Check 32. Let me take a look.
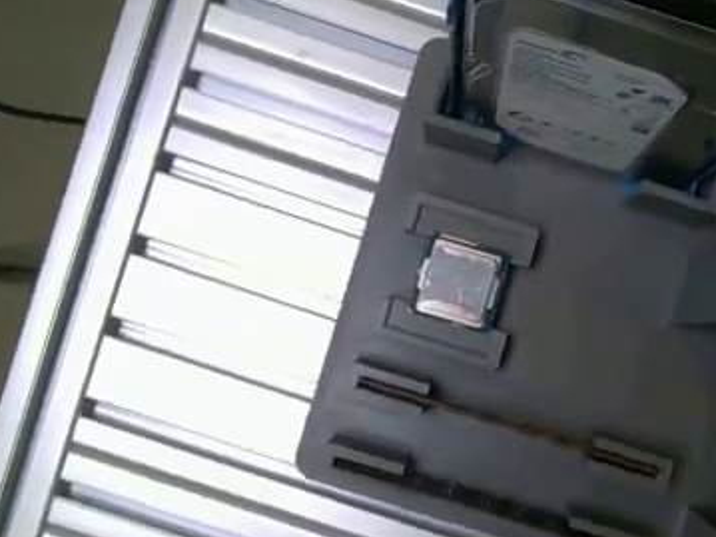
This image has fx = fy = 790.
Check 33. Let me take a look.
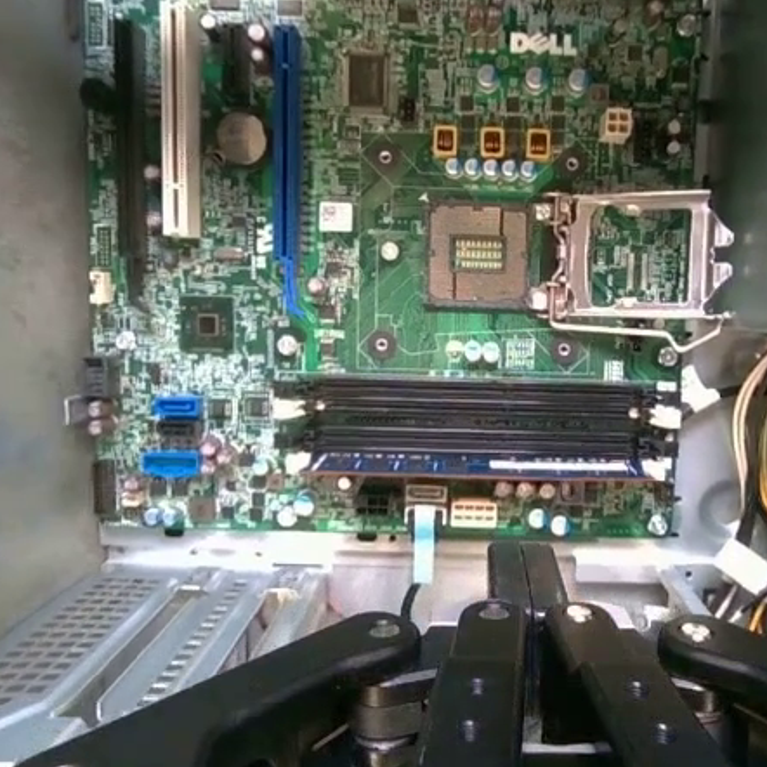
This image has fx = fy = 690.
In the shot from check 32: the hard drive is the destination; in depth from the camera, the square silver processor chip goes closer
